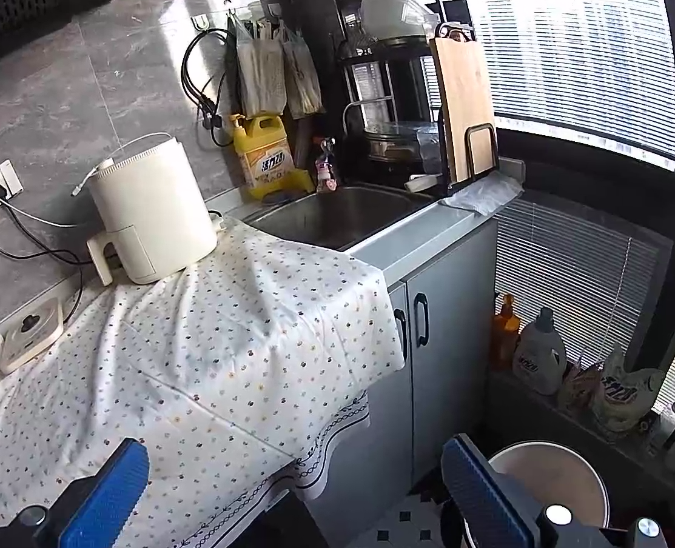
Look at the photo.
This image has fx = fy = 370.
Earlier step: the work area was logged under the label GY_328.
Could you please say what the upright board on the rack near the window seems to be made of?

It seems to be made of wood.

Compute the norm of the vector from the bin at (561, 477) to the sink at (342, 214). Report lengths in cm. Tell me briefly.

The straight-line distance between the bin at (561, 477) and the sink at (342, 214) is 77.9 cm.

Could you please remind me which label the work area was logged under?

The work area was logged under the label GY_328.

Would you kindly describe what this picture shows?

A kitchen corner with a cloth-covered counter holding a white appliance, a sink with cleaning bottles beside it, grey cabinets, and windows with blinds, with two blue gripper fingers in the foreground.

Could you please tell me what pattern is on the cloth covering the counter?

Small scattered multicoloured motifs on white

